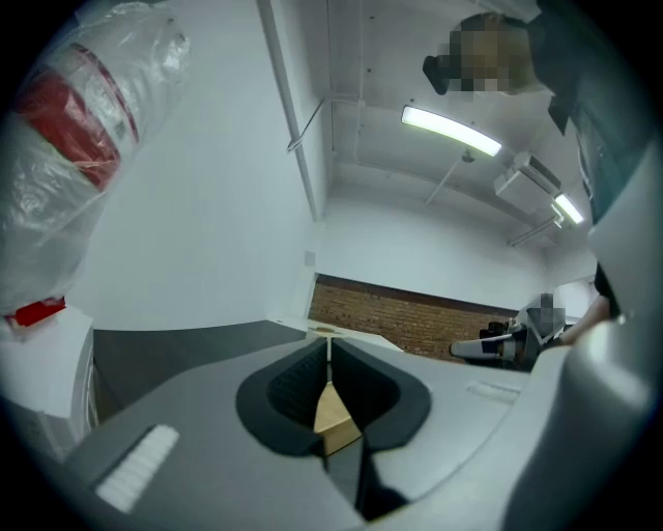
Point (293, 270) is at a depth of 6 ft.
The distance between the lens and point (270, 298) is 4 ft.
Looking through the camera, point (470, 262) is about 7 ft away.
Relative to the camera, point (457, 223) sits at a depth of 7 ft.
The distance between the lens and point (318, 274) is 8 ft.
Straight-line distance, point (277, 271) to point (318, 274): 3 ft.
